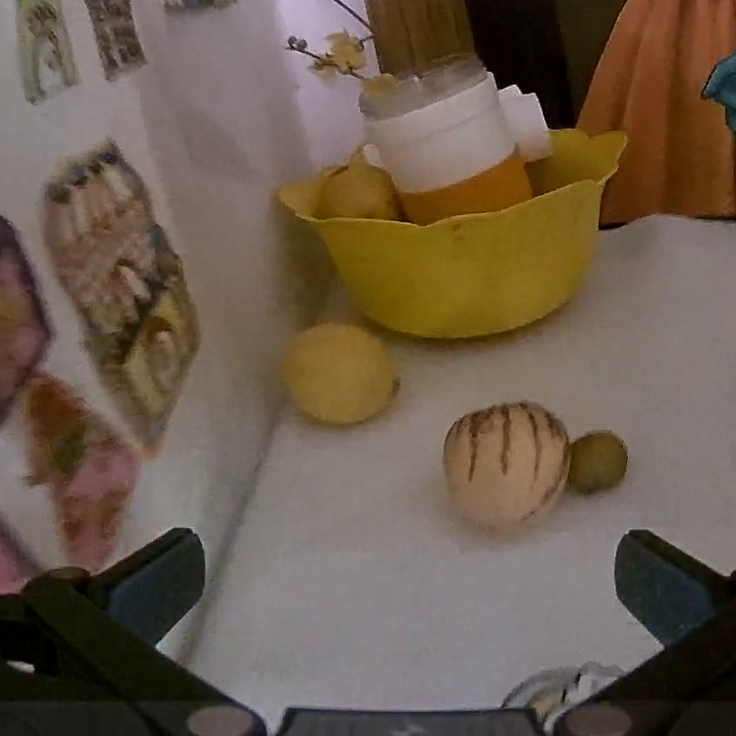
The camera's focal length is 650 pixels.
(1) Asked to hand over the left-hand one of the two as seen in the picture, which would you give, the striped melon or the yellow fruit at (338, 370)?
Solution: the yellow fruit
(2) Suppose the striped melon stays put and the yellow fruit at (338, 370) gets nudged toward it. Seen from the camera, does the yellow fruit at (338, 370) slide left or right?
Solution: right
